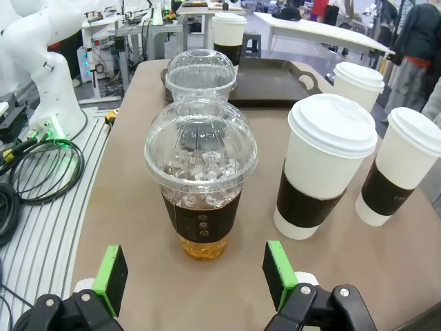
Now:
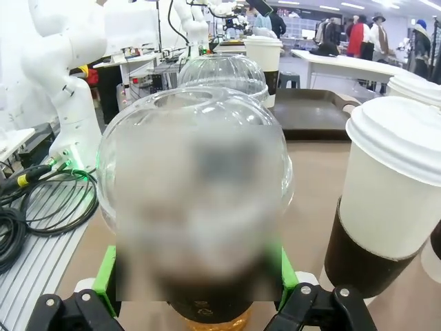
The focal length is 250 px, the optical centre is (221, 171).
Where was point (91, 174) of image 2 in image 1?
[72, 141]
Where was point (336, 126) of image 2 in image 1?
[291, 96]
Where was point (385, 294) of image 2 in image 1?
[325, 229]
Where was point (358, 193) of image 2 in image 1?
[296, 158]
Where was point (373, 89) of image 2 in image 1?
[335, 50]
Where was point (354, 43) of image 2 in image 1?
[319, 5]
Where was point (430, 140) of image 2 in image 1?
[340, 130]
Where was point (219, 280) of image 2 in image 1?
[217, 208]
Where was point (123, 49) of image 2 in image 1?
[86, 14]
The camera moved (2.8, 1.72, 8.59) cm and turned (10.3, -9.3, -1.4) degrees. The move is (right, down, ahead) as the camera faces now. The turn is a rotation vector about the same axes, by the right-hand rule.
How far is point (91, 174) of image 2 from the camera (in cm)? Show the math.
In image 1: (72, 141)
Lens distortion: too large to triangulate
Depth ≈ 62.6 cm
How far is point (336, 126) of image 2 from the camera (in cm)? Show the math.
In image 1: (291, 96)
Lens distortion: too large to triangulate
Depth ≈ 50.2 cm
